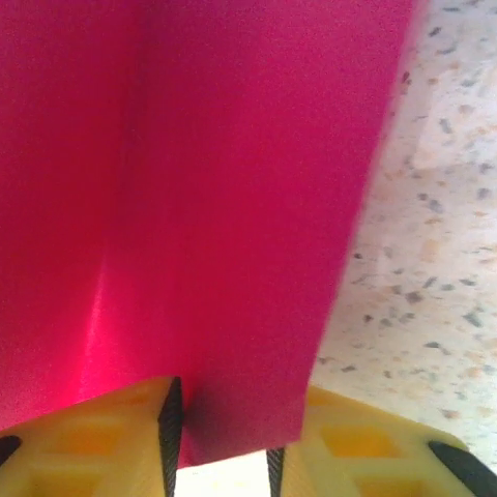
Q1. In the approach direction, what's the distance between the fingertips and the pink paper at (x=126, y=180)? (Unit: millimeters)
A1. 46 millimeters.

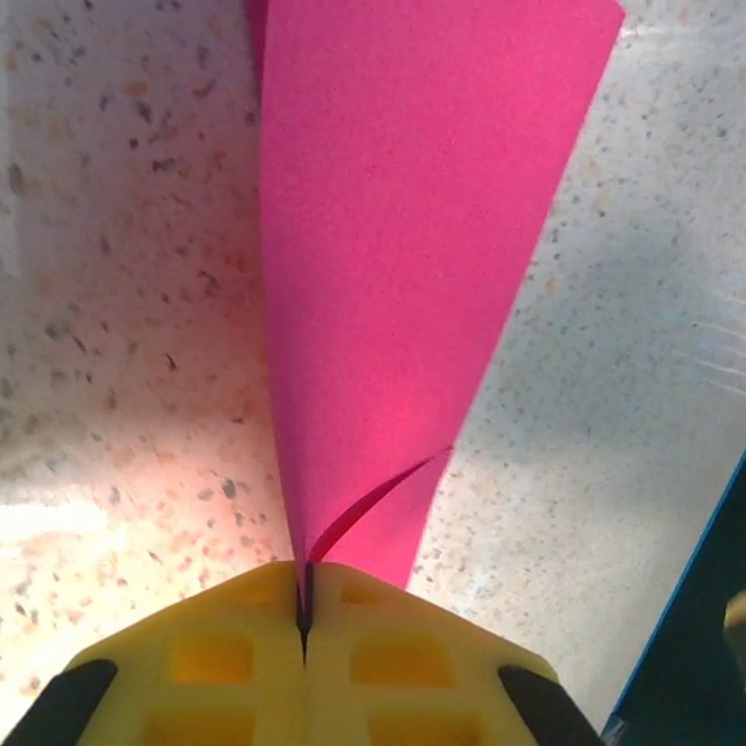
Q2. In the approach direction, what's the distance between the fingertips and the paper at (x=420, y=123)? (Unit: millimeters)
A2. 65 millimeters.

